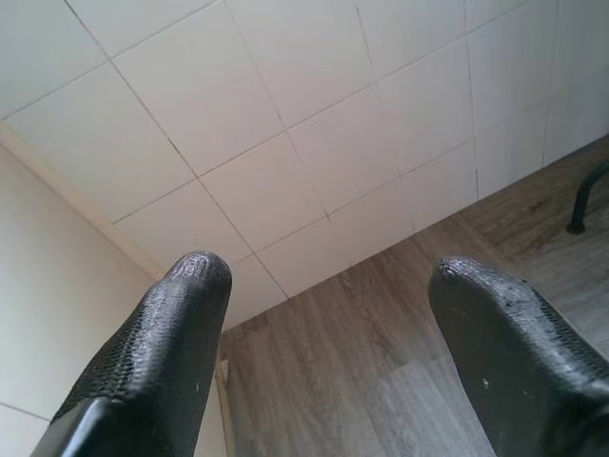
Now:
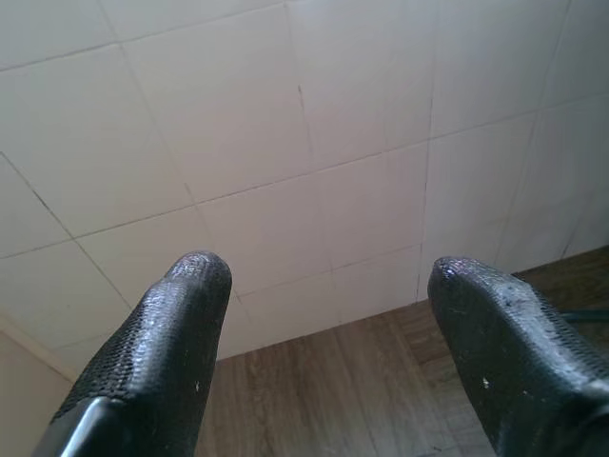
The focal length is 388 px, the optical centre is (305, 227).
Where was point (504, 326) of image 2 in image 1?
on the gripper
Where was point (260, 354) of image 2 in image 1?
[350, 272]
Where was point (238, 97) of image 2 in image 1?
[311, 23]
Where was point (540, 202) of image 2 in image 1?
[576, 77]
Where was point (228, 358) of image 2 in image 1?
[323, 281]
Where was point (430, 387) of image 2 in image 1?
[509, 260]
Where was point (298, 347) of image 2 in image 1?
[382, 258]
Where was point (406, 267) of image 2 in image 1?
[464, 164]
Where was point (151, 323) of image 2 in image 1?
on the gripper
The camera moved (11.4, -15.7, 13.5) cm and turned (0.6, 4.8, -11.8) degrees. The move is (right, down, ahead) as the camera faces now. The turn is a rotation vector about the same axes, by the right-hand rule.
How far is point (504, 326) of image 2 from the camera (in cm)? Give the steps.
Same point in image 1: it moves with the camera, so can't triangulate
Depth: about 6.8 cm
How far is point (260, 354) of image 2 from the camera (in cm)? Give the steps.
Same point in image 1: (350, 272)
Lens distortion: small
Corrected for the turn = (350, 272) rotated by (-0.6, -4.8, 11.8) degrees = (307, 281)
Parallax in y = 281 - 354 = -73 px
Pixels from centre = 281 - 227 = 54 px
Depth = (focal length * move down - pixels from centre * move ahead) / parallax = (388 * (-15.7) - 54 * 13.5) / (-73) = (-6091.6 - 729) / (-73) = -6820.6 / (-73) = 93.4 cm
